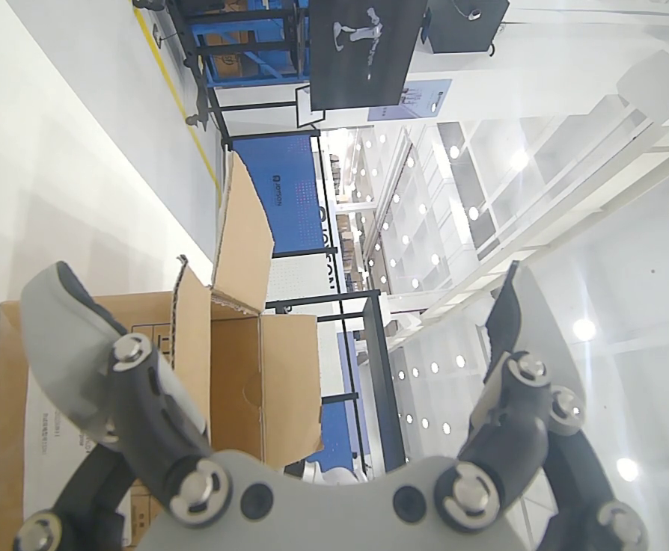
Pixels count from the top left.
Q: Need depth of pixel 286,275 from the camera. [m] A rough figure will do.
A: Looks like 3.5 meters.
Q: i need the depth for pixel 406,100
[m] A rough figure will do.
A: I'd estimate 3.3 meters.
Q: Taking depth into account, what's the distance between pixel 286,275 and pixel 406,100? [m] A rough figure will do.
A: Roughly 2.1 meters in a straight line.
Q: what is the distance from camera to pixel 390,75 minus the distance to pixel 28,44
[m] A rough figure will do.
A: Pixel 390,75 sits 2.5 meters further back.
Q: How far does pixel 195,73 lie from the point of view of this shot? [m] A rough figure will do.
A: The depth is 2.7 meters.
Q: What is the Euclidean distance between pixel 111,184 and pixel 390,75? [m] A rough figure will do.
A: Best guess: 2.9 meters.
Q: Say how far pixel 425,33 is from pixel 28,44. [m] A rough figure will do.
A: Close to 3.4 meters.
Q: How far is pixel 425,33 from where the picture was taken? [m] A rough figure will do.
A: Its depth is about 2.9 meters.
